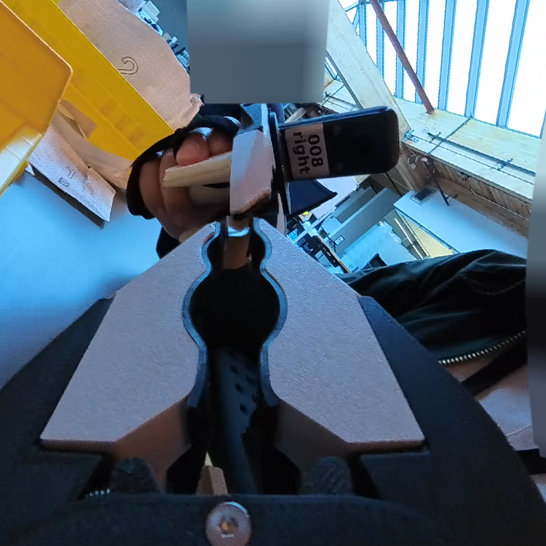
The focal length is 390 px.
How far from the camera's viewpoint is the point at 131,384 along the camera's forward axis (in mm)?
73

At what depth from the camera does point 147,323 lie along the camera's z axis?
0.086 metres

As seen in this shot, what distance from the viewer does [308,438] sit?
0.069 m

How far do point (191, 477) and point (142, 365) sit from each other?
170 mm

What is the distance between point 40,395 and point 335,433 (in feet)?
0.176

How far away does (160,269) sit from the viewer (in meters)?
0.104

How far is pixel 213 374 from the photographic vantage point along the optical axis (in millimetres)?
327

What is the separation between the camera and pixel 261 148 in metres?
0.188

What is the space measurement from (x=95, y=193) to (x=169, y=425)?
388 mm

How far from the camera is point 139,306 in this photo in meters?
0.091

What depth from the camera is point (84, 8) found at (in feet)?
1.770

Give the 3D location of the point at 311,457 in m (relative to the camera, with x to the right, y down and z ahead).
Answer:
(0.007, 0.033, 0.071)

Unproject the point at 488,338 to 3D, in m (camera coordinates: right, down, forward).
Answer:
(0.204, 0.062, 0.393)

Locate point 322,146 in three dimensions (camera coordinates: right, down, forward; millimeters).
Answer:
(35, -94, 285)

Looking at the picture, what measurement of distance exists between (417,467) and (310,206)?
134.4 cm

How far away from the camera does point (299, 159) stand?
29.5 cm
